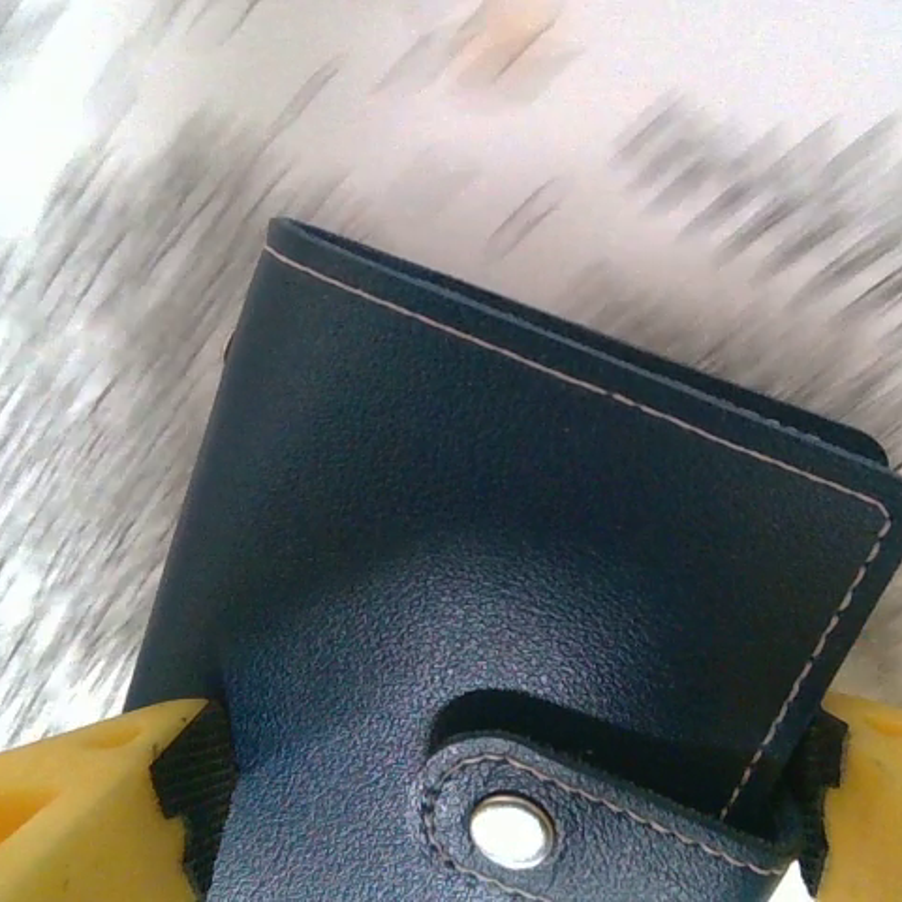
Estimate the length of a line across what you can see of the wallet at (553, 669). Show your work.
Physical size ≈ 7.3 cm
Edges: (177, 531), (792, 757)
Size in pixels = √((792 − 177)² + (757 − 531)²) = 655 px
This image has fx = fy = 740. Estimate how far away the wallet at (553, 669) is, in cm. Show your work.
Depth = focal length × physical size ÷ size in pixels = 740 × 7.3 ÷ 655 = 8.2 cm
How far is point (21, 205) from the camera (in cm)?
9.5
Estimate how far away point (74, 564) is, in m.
0.104
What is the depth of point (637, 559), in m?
0.074
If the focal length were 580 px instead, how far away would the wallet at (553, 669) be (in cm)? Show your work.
Depth = focal length × physical size ÷ size in pixels = 580 × 7.3 ÷ 655 = 6.5 cm
